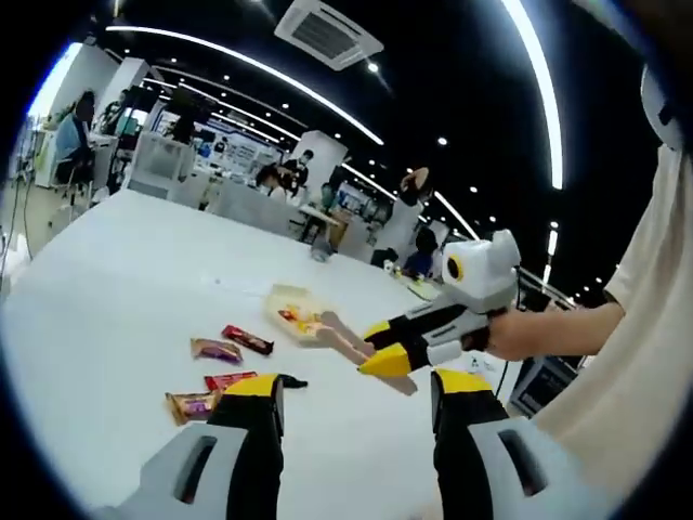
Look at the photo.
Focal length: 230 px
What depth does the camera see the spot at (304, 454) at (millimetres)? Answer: 216 millimetres
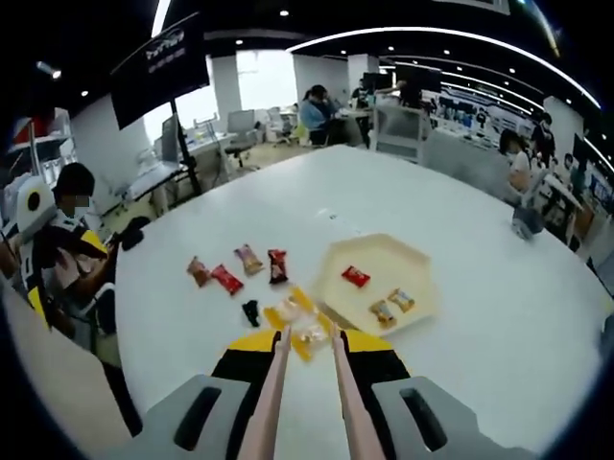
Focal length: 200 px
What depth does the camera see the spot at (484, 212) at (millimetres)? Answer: 488 millimetres
